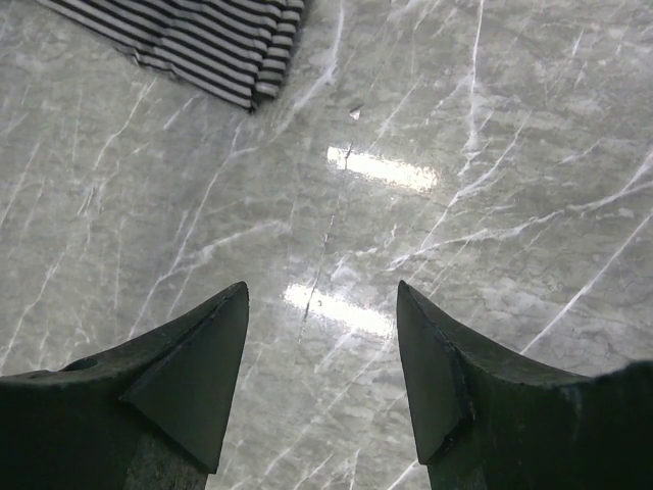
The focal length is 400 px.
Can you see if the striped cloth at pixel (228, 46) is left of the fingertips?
Yes
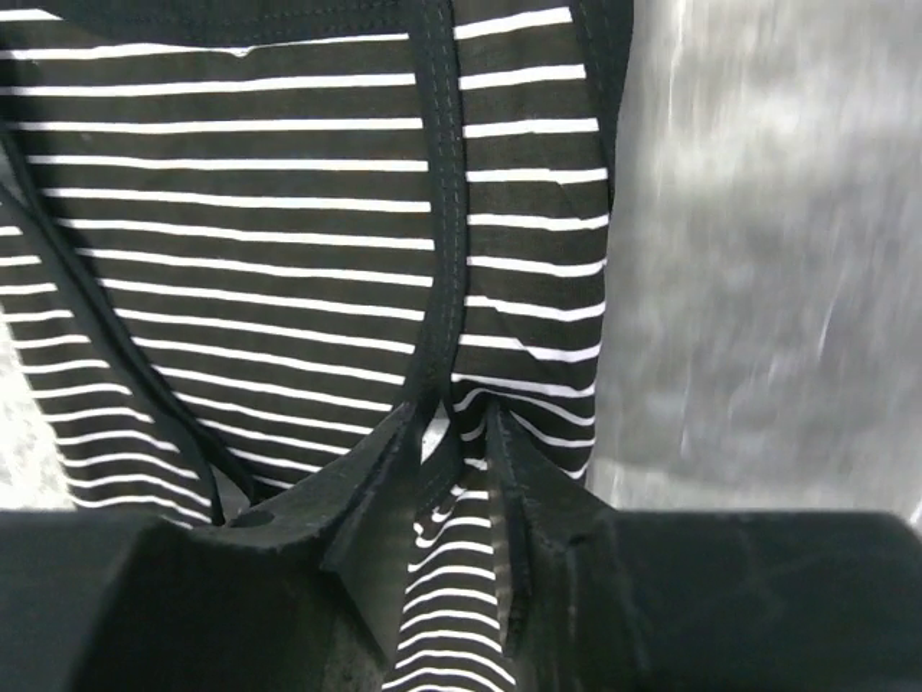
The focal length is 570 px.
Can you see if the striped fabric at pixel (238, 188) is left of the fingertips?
Yes
